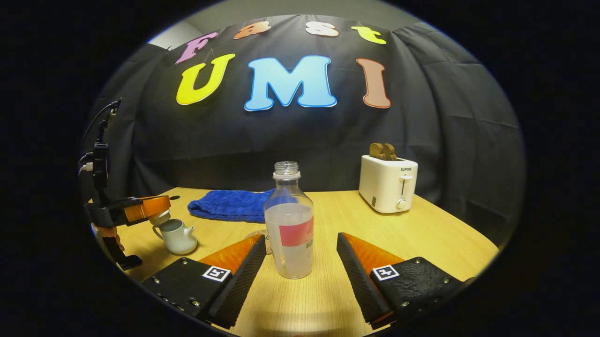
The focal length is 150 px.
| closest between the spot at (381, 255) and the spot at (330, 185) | the spot at (381, 255) |
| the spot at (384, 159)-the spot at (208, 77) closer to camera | the spot at (384, 159) |
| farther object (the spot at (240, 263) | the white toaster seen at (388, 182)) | the white toaster seen at (388, 182) |
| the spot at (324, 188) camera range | 57.2 cm |
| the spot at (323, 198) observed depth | 50.6 cm |
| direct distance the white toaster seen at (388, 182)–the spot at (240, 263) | 35.0 cm |
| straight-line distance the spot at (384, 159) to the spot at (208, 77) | 79.6 cm |
